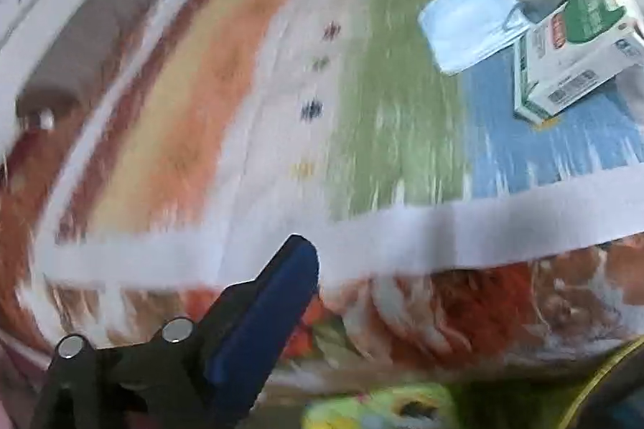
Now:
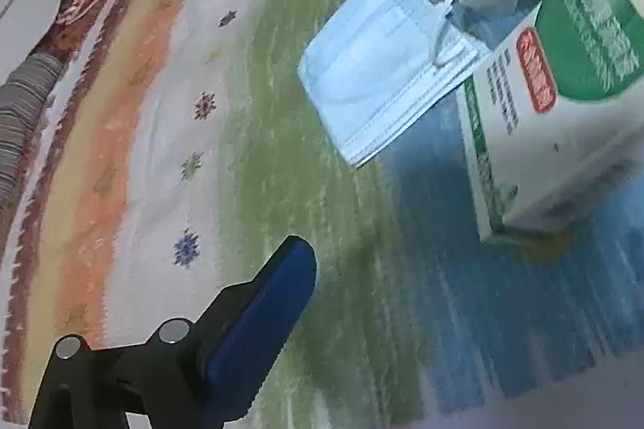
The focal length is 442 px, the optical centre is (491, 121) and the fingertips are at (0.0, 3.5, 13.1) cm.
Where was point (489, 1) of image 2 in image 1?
[540, 0]
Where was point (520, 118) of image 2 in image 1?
[546, 52]
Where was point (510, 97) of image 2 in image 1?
[542, 43]
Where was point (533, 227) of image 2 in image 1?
[541, 104]
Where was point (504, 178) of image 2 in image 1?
[533, 78]
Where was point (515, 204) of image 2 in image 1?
[535, 90]
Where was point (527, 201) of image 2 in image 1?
[540, 88]
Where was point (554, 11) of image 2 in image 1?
[572, 5]
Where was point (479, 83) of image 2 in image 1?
[528, 38]
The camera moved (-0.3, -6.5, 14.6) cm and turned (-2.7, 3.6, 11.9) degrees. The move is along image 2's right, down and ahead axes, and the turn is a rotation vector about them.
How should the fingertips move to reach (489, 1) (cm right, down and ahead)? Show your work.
In image 1: (540, 0)
Lens distortion: too large to triangulate
Estimated depth ≈ 21.2 cm
Right of the camera = (x - centre x) · depth / focal length = (489 - 491) · 21.2 / 442 = -0.1 cm
Down from the camera = (y - centre y) · depth / focal length = (1 - 121) · 21.2 / 442 = -5.8 cm
From the fingertips = (right, down, depth) - fingertips = (-0.1, -5.8, 21.2) - (0.0, 3.5, 13.1) = (-0.1, -9.3, 8.1) cm
Between the fingers? no
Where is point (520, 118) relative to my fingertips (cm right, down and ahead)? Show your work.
In image 1: (546, 52)
Lens distortion: small
Without the rotation = (546, 52) rotated by (2.7, -3.6, -11.9) degrees = (501, 24)
Disparity in y = 24 - 118 = -94 px
Pixels from centre = 24 - 121 = -97 px
Depth = (focal length · move down - pixels from centre · move ahead) / disparity = (442 · (-6.5) - (-97) · 14.6) / (-94) = (-2873 - (-1416.2)) / (-94) = -1456.8 / (-94) = 15.5 cm
Right of the camera = (x - centre x) · depth / focal length = (520 - 491) · 15.5 / 442 = 1.0 cm
Down from the camera = (y - centre y) · depth / focal length = (118 - 121) · 15.5 / 442 = -0.1 cm
From the fingertips = (right, down, depth) - fingertips = (1.0, -0.1, 15.5) - (0.0, 3.5, 13.1) = (1.0, -3.6, 2.4) cm
Between the fingers? no
